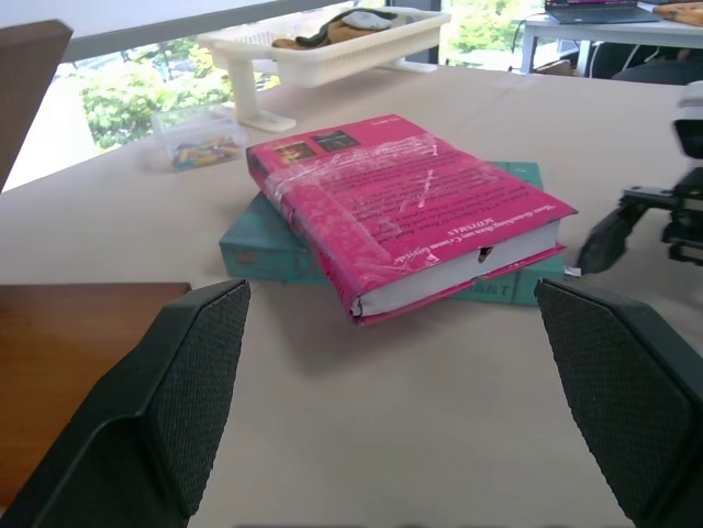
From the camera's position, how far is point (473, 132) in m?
0.527

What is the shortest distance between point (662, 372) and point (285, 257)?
0.264 meters

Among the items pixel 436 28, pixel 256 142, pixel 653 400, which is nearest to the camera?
pixel 653 400

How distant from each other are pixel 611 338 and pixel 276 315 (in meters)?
0.236

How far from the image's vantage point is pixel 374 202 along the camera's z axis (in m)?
0.291

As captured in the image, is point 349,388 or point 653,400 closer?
point 653,400

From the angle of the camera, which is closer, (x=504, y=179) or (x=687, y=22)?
(x=504, y=179)

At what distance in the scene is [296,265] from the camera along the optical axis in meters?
0.310

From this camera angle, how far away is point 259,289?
31.1 centimetres

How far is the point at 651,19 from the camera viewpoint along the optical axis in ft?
3.541

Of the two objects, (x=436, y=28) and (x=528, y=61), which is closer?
(x=436, y=28)

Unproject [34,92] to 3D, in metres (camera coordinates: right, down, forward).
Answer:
(-0.174, -0.096, 0.233)

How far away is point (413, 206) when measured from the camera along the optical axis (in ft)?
0.931

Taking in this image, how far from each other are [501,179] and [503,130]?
0.262m

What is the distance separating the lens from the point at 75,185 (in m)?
0.475

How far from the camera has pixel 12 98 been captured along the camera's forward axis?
0.220 m

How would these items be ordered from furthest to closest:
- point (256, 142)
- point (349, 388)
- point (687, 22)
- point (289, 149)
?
point (687, 22) → point (256, 142) → point (289, 149) → point (349, 388)

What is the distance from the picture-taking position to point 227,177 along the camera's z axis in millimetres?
471

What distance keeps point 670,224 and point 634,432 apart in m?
0.270

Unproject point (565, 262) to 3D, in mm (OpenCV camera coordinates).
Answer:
(158, -3, 315)

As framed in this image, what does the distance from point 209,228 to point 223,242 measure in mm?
79

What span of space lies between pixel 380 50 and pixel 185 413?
0.654 metres

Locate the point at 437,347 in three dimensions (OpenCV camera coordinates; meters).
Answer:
(0.052, 0.049, 0.260)
